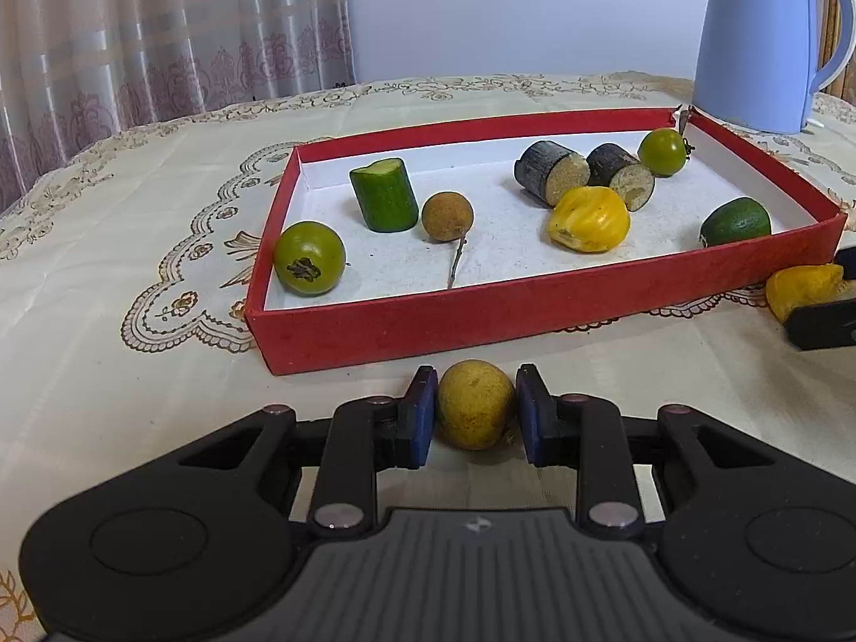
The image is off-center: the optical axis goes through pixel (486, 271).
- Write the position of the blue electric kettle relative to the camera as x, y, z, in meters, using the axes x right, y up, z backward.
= (0.319, 0.211, -0.426)
